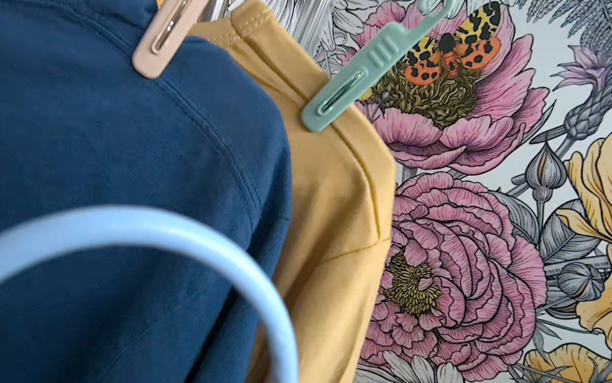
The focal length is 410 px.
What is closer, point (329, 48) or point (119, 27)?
point (119, 27)

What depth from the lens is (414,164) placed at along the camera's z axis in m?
0.742

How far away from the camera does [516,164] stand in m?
0.673

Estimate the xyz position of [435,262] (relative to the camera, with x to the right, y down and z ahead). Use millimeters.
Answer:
(211, 113, 733)

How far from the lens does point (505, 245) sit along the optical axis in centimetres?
68.4

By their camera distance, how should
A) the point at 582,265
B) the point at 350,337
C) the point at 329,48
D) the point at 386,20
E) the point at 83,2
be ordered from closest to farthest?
the point at 83,2, the point at 350,337, the point at 582,265, the point at 386,20, the point at 329,48

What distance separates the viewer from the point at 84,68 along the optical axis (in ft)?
0.536

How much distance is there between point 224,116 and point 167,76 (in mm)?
29

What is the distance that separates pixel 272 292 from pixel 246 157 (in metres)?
0.129

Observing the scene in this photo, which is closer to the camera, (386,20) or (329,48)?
(386,20)

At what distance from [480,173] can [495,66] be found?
0.153 meters

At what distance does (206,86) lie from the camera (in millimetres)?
179

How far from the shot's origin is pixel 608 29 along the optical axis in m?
0.618

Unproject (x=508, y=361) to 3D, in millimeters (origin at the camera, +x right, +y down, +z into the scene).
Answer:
(307, 248, 688)

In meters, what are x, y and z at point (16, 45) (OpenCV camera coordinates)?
(-0.117, -0.055, 0.153)

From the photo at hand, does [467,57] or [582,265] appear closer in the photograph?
[582,265]

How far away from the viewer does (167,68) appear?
173mm

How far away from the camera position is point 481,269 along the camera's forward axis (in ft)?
2.300

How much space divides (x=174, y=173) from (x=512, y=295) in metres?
0.638

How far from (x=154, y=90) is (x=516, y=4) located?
64.7 centimetres

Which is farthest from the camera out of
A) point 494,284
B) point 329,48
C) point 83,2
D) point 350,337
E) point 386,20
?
point 329,48

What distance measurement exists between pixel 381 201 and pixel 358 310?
0.180ft

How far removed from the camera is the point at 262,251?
199mm
